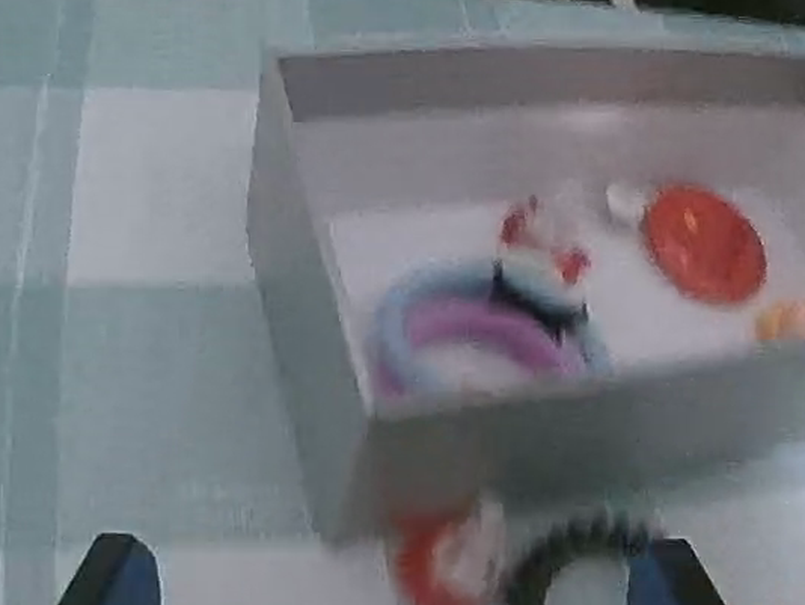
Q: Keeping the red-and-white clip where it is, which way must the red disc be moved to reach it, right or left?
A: Left
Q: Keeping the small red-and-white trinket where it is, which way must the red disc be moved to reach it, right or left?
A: Left
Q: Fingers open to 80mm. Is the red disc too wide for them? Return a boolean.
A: False
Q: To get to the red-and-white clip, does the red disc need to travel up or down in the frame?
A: Down
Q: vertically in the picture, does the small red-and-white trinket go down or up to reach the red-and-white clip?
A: Down
